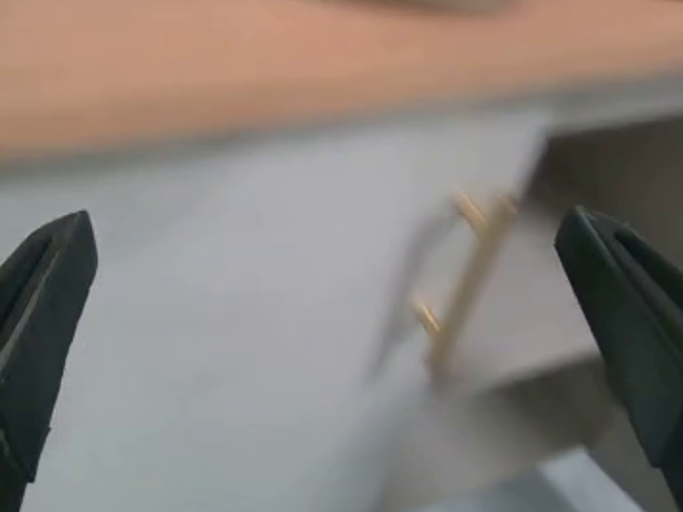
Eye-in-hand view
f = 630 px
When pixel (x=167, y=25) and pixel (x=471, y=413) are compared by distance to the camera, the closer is pixel (x=167, y=25).
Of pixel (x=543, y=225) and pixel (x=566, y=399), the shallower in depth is pixel (x=543, y=225).
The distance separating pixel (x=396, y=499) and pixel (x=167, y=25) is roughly 72 cm.
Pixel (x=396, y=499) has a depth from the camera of 82 cm.
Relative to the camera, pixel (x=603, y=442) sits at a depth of 91 cm.
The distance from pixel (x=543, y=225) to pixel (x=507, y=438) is 32 cm.
